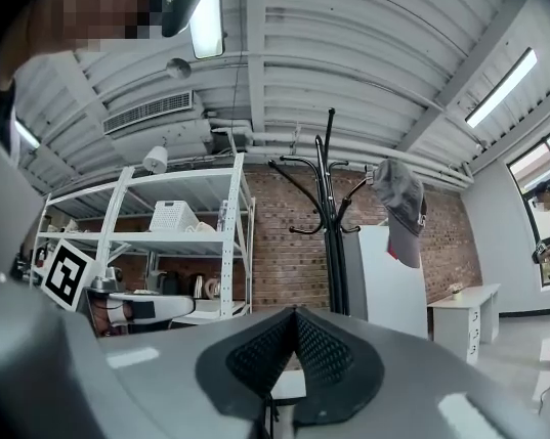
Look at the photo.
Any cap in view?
Yes
